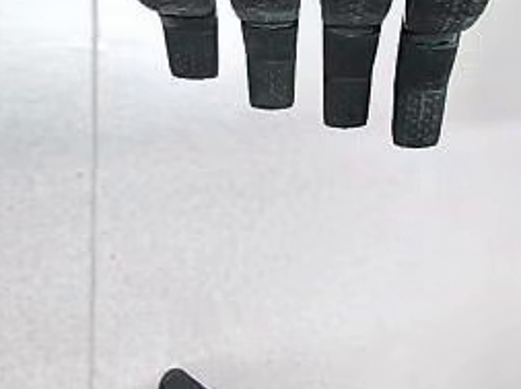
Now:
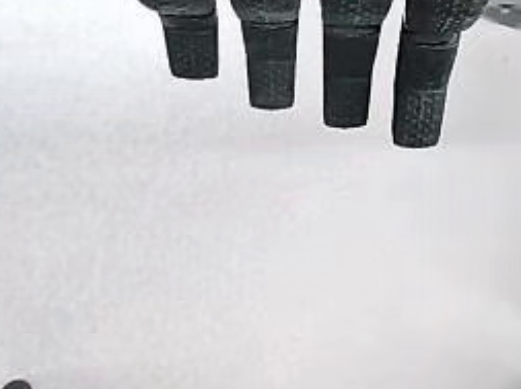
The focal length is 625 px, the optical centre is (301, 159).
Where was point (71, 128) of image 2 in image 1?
[210, 119]
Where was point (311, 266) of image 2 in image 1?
[430, 247]
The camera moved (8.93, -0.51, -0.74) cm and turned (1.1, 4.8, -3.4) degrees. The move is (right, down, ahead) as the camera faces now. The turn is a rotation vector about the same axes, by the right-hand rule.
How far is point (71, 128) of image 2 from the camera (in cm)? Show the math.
Same point in image 1: (210, 119)
Lens distortion: small
Without the rotation = (210, 119) rotated by (-1.1, -4.8, 3.4) degrees = (158, 124)
Disparity in x = 158 - 71 = 87 px
Pixels from centre = 158 - 301 = -143 px
Depth = (focal length * move right - pixels from centre * move ahead) / disparity = (625 * 8.93 - (-143) * (-0.74)) / 87 = (5581.25 - 105.82) / 87 = 5475.43 / 87 = 62.9 cm
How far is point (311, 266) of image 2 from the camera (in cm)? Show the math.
Same point in image 1: (430, 247)
Lens distortion: small
Without the rotation = (430, 247) rotated by (-1.1, -4.8, 3.4) degrees = (371, 264)
Disparity in x = 371 - 311 = 60 px
Pixels from centre = 371 - 301 = 70 px
Depth = (focal length * move right - pixels from centre * move ahead) / disparity = (625 * 8.93 - 70 * (-0.74)) / 60 = (5581.25 - (-51.8)) / 60 = 5633.05 / 60 = 93.9 cm
